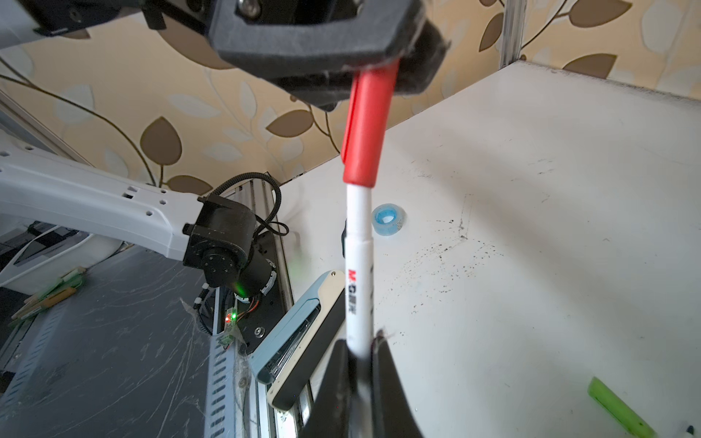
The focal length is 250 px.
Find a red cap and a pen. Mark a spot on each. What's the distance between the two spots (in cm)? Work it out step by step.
Red cap: pixel (366, 125), depth ≈ 7.3 cm
Pen: pixel (358, 265), depth ≈ 7.9 cm
Difference across the image ≈ 4.0 cm
Depth difference = 7.9 − 7.3 = 0.6 cm
Straight-line distance = √(difference across the image² + depth difference²) = √(4.0² + 0.6²) = 4.0 cm
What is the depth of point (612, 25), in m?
0.471
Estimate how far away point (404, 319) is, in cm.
30.7
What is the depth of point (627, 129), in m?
0.397
